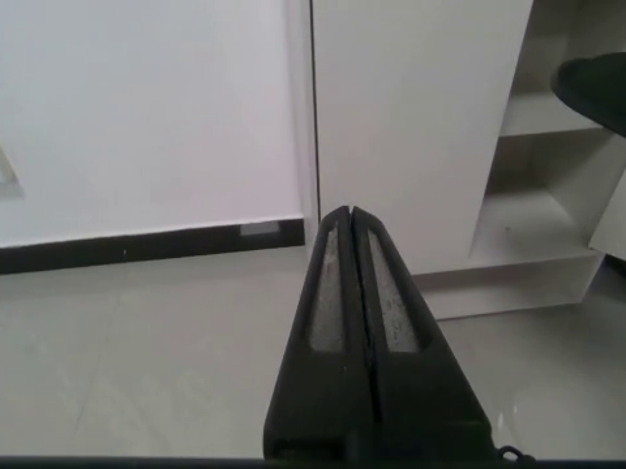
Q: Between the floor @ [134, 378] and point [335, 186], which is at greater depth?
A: floor @ [134, 378]
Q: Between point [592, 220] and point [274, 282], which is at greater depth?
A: point [274, 282]
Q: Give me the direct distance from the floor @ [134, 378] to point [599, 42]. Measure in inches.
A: 32.3
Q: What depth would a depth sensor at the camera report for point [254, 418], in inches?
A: 22.8
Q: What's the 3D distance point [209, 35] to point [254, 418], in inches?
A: 21.2
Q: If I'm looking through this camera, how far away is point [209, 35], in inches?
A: 23.6
